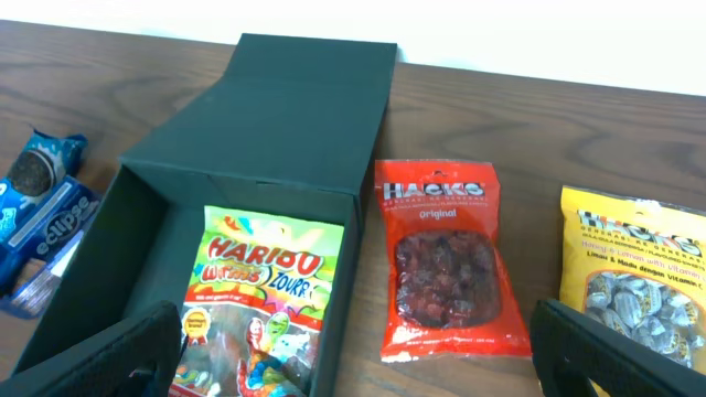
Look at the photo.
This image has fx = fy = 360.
If the robot was trying to centre the Oreo pack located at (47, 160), did its aim overshoot to the right?
yes

Which sideways direction, left or right, would bring the gripper nearer to the Oreo pack as the camera sees it?
left

